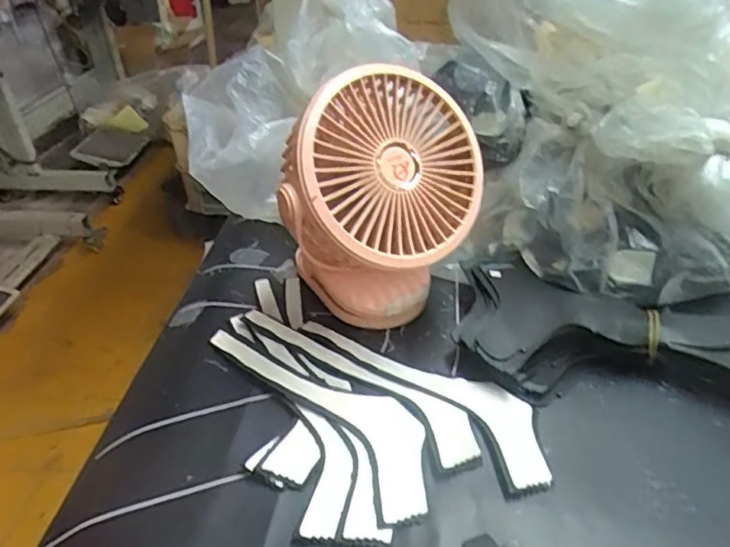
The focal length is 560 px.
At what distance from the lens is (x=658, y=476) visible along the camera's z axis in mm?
303

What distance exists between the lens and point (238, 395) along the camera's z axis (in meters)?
0.35

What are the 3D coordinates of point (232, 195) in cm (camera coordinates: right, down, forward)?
(-11.5, -6.8, 48.9)

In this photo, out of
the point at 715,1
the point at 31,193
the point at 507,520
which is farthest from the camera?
the point at 31,193

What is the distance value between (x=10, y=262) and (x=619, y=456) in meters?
1.80

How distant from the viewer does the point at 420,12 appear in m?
0.57

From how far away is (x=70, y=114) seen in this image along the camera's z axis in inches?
81.92

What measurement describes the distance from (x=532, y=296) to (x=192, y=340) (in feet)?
0.79

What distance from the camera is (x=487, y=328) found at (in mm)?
372

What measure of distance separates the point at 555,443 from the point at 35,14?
7.280ft

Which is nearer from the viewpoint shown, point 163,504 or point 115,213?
point 163,504

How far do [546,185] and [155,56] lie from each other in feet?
7.25

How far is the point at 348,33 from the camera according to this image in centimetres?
47.7

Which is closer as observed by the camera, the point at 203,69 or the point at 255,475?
the point at 255,475

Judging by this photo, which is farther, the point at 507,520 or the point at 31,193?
the point at 31,193

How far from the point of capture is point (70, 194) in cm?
188.7

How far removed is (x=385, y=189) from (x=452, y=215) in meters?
0.05

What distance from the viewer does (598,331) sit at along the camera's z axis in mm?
361

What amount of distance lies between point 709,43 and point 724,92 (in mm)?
49

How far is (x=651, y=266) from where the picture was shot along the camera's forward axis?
0.40 m

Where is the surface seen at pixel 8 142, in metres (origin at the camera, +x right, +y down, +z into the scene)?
(-1.128, -0.415, 1.780)

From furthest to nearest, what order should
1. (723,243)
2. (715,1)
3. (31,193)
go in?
(31,193) > (723,243) > (715,1)

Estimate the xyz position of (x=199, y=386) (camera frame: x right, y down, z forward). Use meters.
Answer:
(-0.105, 0.072, 0.359)
